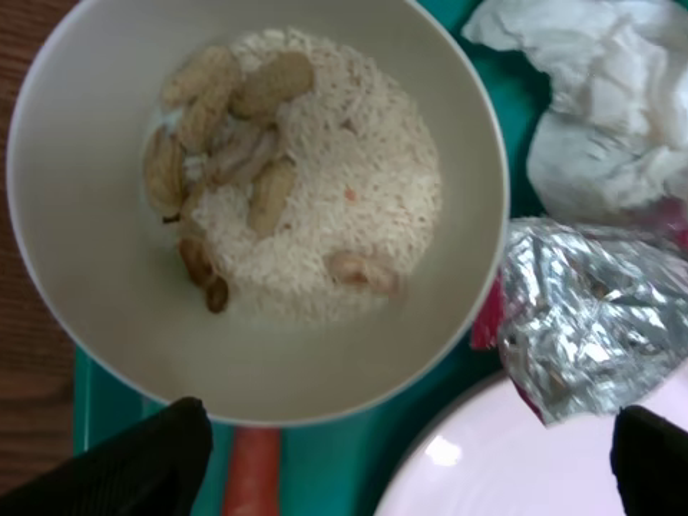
[request] What 3D move, in the hand's own frame, puts the fingertips on the teal tray at x=343, y=453? No need to be exact. Use a full sentence.
[reply] Along the gripper's own axes, the teal tray at x=343, y=453 is offset from the fingertips by 0.03 meters to the left, 0.08 meters down and 0.06 meters forward.
[request] gap between jaw tips and the white bowl at x=273, y=373? No need to be exact. Use a full sentence.
[reply] The gap between the jaw tips and the white bowl at x=273, y=373 is about 0.07 meters.
